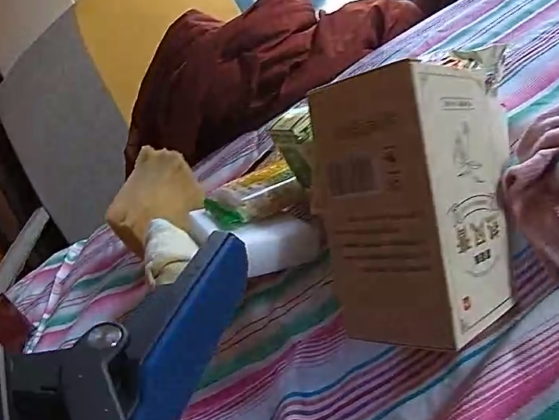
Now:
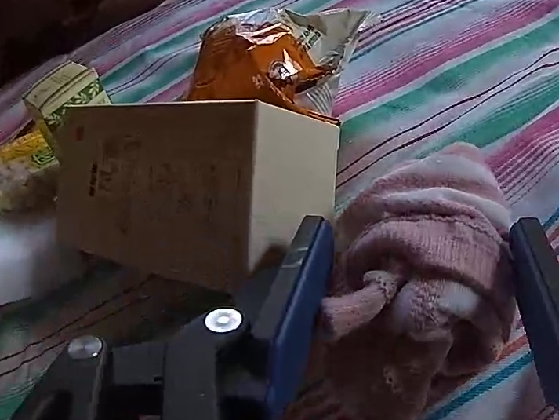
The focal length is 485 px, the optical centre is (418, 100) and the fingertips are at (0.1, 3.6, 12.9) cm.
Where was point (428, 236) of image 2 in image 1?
out of view
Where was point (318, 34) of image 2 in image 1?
[477, 64]
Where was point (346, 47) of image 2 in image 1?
[497, 69]
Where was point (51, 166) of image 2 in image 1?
[288, 182]
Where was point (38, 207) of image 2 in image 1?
[278, 215]
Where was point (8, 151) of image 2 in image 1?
[245, 180]
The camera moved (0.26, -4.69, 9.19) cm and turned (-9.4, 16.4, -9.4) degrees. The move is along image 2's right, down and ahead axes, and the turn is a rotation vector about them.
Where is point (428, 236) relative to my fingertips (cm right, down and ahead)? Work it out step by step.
In image 1: out of view, so can't triangulate
Depth by eye ≈ 10.9 cm
Right of the camera = (x - centre x) · depth / focal length = (428 - 418) · 10.9 / 485 = 0.2 cm
Down from the camera = (y - centre y) · depth / focal length = (236 - 100) · 10.9 / 485 = 3.1 cm
Offset = (right, down, depth) - fingertips = (0.2, 3.1, 10.9) - (0.1, 3.6, 12.9) = (0.1, -0.5, -2.0) cm
Is that point where the fingertips would close? maybe
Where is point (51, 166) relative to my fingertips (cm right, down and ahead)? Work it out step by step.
In image 1: (288, 182)
Lens distortion: too large to triangulate
Depth by eye ≈ 17.7 cm
Right of the camera ≈ -17.2 cm
Down from the camera ≈ 3.1 cm
Offset = (right, down, depth) - fingertips = (-17.2, 3.1, 17.7) - (0.1, 3.6, 12.9) = (-17.3, -0.5, 4.8) cm
Is that point where the fingertips would close? no
